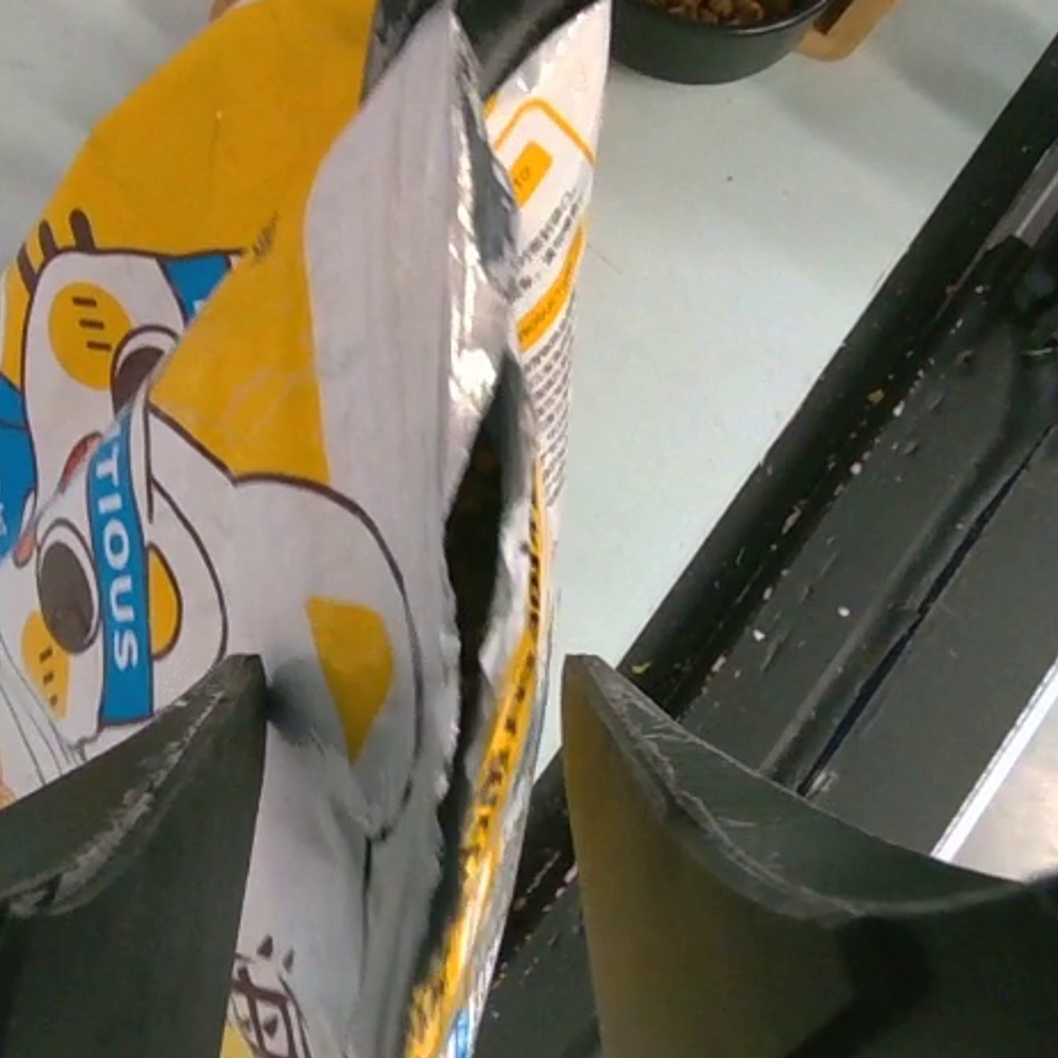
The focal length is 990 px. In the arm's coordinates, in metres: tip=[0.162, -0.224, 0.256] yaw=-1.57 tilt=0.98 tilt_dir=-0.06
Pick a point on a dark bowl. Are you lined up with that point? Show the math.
Dark bowl: at (688, 51)
Where the gripper would land if lowered vertically: (417, 676)
Error right in the image ≈ 0.128 m
Error up in the image ≈ 0.249 m
Image right, in the arm's axes = (cos(yaw), sin(yaw)) = (cos(-1.57), sin(-1.57)) = (0.001, -1.000)
Image up, in the arm's axes = (-sin(yaw), cos(yaw)) = (1.000, 0.001)
Move = error right · image right + error up · image up = 0.128 · (0.001, -1.000) + 0.249 · (1.000, 0.001) = (0.249, -0.128) m
Goal = tip + move = (0.162, -0.224) + (0.249, -0.128) = (0.411, -0.352) m
Distance to move = √(0.249² + (-0.128)²) = 0.280 m
Lined up (within 0.02 m)? 0.280 ≥ 0.02, so no
